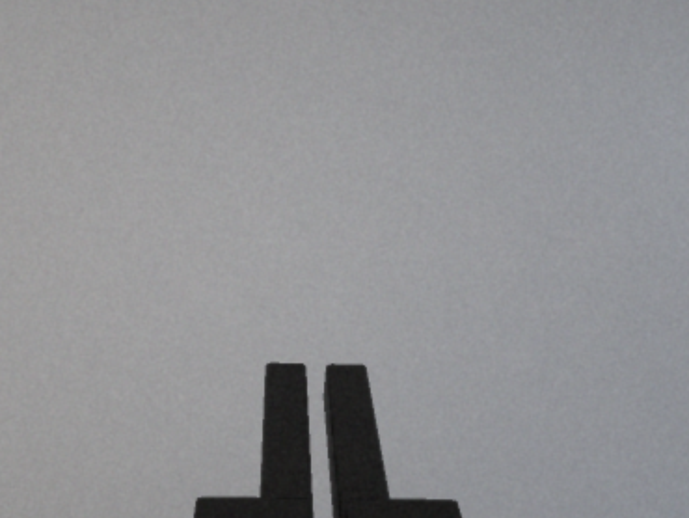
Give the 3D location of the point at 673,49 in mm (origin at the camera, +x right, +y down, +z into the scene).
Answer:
(107, -70, 189)

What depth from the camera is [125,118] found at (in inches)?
7.23

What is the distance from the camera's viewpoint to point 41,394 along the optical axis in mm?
258

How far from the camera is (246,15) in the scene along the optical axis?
0.552 ft

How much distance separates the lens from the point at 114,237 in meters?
0.211

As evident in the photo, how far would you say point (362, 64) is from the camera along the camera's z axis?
18.1cm

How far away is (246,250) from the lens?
221mm

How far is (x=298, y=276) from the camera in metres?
0.231

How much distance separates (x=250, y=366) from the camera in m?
0.258

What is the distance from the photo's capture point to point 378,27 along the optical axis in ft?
0.573
